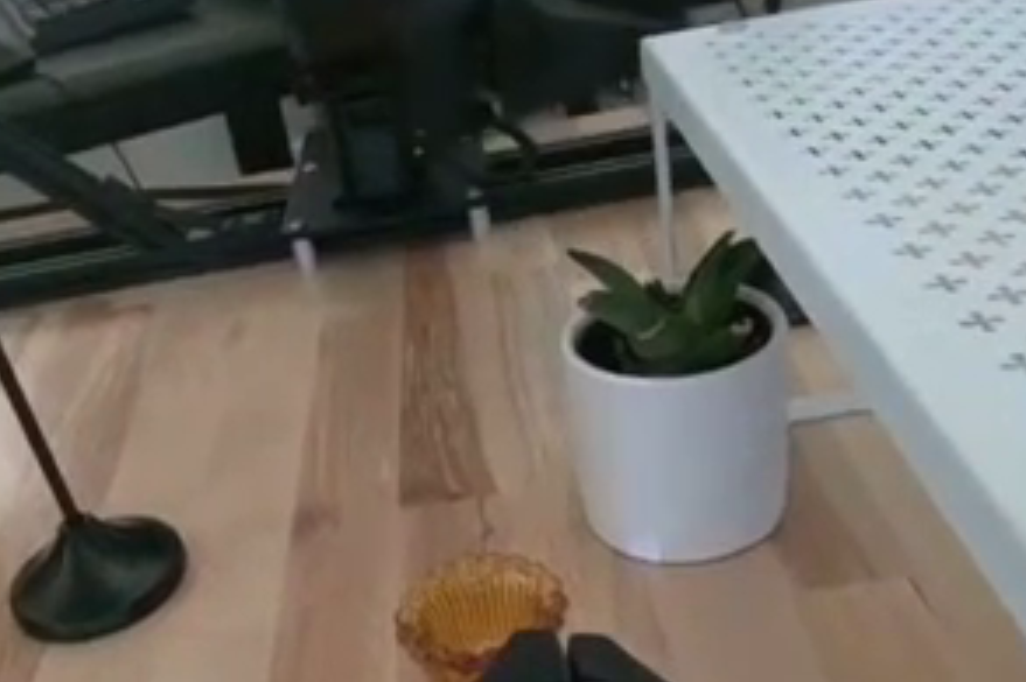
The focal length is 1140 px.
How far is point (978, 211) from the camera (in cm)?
23.1
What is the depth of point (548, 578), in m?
0.26
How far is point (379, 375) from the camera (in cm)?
54.6
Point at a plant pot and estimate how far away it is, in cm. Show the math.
Pixel: (677, 438)
Opposite edges: (569, 424), (786, 424)
Size in the image = 786 − 569 = 217 px
True size ≈ 7.2 cm
Depth = focal length × true size ÷ size in the image = 1140 × 7.2 ÷ 217 = 37.8 cm
